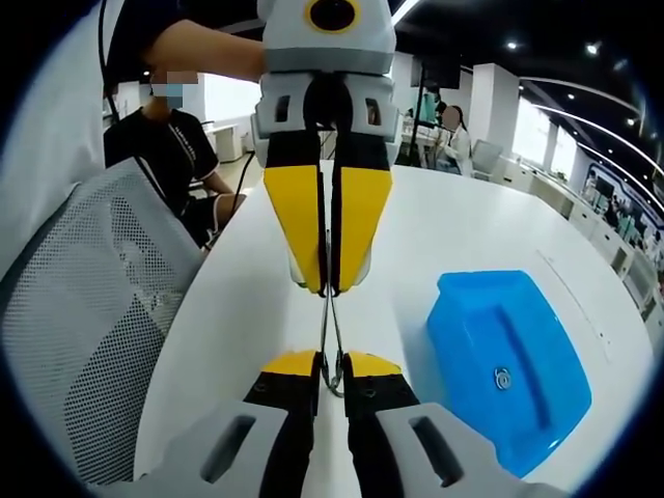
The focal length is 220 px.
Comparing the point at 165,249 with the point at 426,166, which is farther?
the point at 426,166

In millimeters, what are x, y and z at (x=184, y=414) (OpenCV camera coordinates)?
(-109, 116, 98)

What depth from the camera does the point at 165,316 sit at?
7.17 inches

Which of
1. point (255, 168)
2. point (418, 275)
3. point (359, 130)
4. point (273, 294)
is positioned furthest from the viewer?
point (255, 168)

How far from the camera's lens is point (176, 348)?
0.142m

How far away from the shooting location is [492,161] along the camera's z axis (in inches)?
67.85

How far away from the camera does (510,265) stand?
25.9 cm

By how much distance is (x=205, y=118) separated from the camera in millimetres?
3359

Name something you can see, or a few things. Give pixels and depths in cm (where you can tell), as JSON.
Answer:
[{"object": "blue container", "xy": [472, 312], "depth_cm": 18.4}, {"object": "tweezers", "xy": [329, 327]}]

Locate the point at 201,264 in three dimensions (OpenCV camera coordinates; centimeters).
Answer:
(-16.7, 1.2, 24.2)

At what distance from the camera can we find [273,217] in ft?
1.078

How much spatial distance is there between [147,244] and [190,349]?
4.97 inches

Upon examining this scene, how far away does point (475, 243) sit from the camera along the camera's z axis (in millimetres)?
301

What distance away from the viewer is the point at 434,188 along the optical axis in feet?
1.633

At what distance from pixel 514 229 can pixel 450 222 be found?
0.185m

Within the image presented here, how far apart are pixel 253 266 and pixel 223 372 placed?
12.7 centimetres

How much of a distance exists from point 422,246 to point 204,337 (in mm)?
279

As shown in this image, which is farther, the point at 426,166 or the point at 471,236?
the point at 426,166
